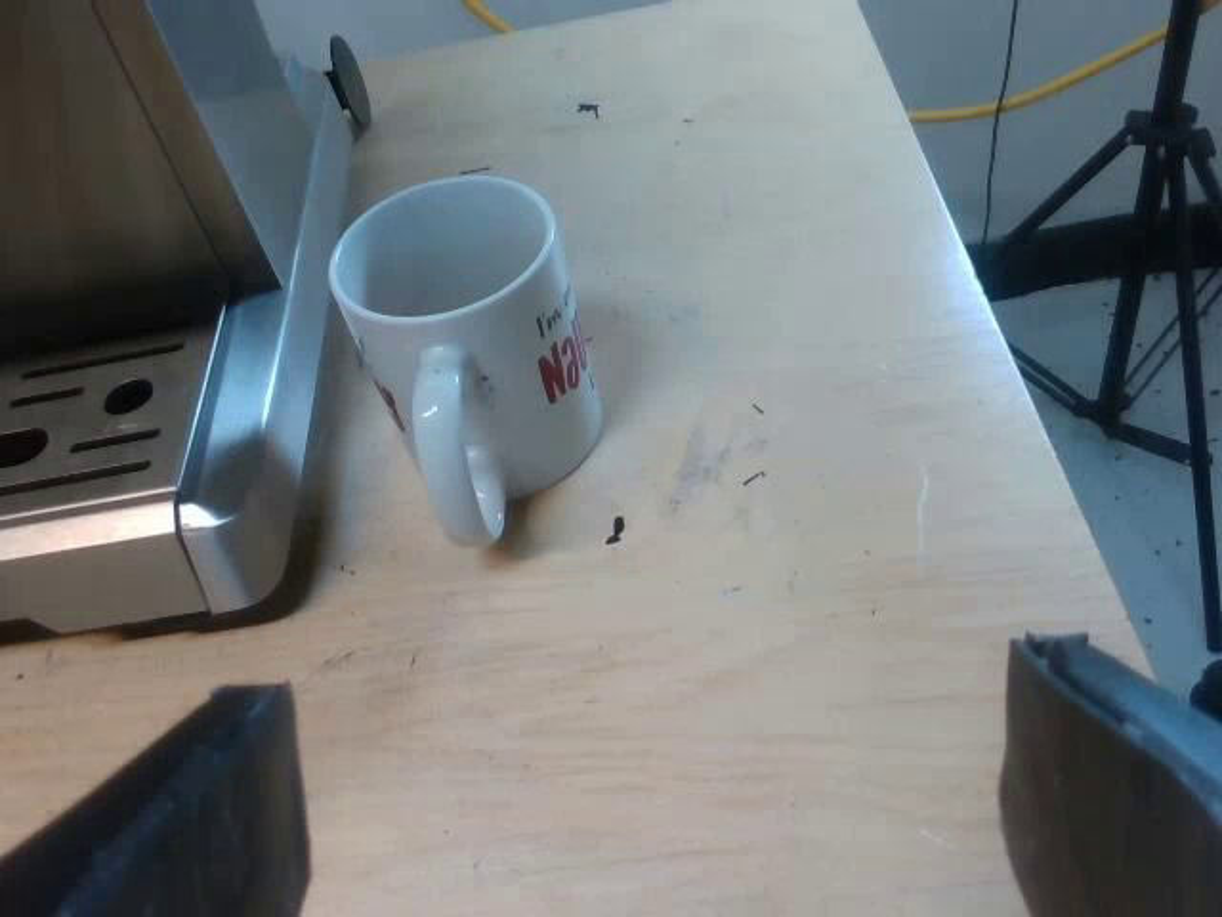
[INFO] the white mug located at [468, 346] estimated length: 122 mm
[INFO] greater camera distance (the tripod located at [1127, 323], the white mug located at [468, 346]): The tripod
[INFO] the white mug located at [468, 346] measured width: 76 mm
